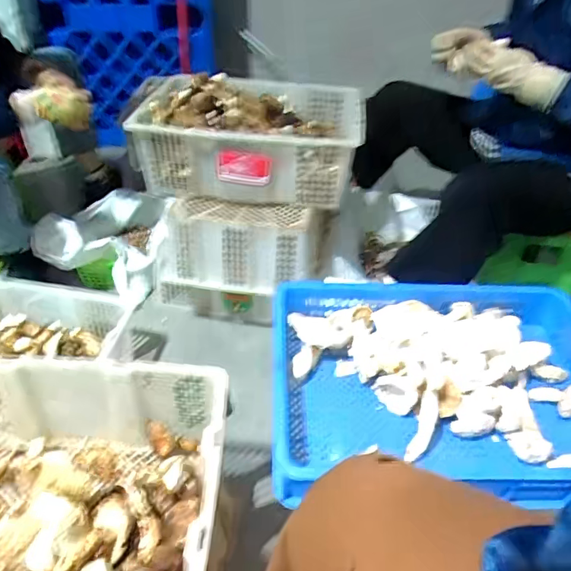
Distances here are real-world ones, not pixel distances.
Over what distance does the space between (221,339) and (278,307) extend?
292mm

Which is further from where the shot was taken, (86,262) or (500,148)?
(86,262)

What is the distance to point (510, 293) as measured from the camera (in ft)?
3.058

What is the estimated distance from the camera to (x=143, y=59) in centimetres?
186.7

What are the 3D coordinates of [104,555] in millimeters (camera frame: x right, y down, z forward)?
(-211, 315, 542)

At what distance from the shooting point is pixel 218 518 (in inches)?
32.23

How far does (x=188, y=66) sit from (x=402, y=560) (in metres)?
1.960

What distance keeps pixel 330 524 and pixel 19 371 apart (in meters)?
0.548

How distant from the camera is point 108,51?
182.9 centimetres

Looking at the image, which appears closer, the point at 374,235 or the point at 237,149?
the point at 237,149

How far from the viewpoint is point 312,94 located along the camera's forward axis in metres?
1.079

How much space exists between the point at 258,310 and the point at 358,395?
1.352ft

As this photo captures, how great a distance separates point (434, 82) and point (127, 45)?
4.171 ft

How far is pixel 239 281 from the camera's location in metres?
1.040

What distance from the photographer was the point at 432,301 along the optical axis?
93.2 centimetres

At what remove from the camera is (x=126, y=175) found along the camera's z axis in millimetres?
1638

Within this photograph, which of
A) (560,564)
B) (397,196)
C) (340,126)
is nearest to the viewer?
(560,564)

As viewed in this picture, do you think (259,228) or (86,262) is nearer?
(259,228)

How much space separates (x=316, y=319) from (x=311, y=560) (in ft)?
1.821

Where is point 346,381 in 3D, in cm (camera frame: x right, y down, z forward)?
(11.3, 17.9, 86.6)

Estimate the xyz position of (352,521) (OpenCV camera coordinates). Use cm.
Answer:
(5.4, 19.0, 37.5)

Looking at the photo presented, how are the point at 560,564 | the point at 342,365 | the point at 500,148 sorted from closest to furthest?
the point at 560,564, the point at 342,365, the point at 500,148

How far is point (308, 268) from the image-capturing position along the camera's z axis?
104.4 centimetres
